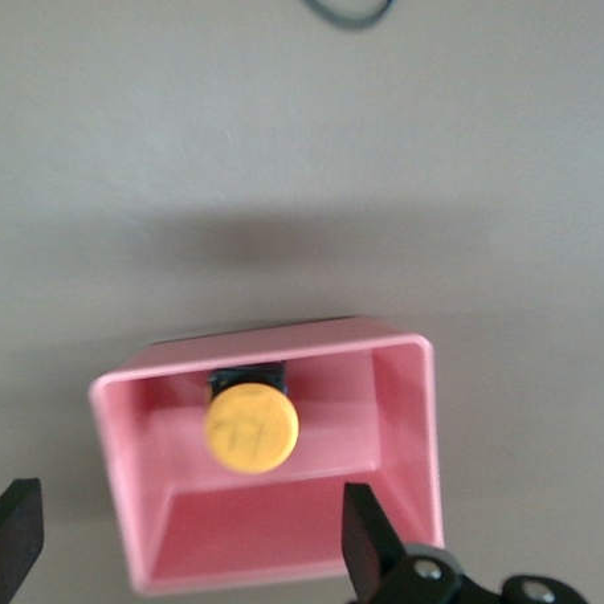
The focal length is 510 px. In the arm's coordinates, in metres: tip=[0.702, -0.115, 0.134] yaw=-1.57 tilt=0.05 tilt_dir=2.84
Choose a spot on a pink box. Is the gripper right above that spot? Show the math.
Pink box: pixel (408, 427)
Spot straight below the gripper: (206, 429)
Gap right in the picture ≈ 0.101 m
Gap up in the picture ≈ -0.018 m
Picture right, in the arm's axes = (cos(yaw), sin(yaw)) = (cos(-1.57), sin(-1.57)) = (0.001, -1.000)
Picture up, in the arm's axes = (-sin(yaw), cos(yaw)) = (1.000, 0.001)
Move = gap right · picture right + gap up · picture up = 0.101 · (0.001, -1.000) + (-0.018) · (1.000, 0.001) = (-0.018, -0.101) m
Goal = tip + move = (0.702, -0.115) + (-0.018, -0.101) = (0.684, -0.216) m
Length of the move = √((-0.018)² + (-0.101)²) = 0.103 m
Lined up (within 0.02 m)? 0.103 ≥ 0.02, so no
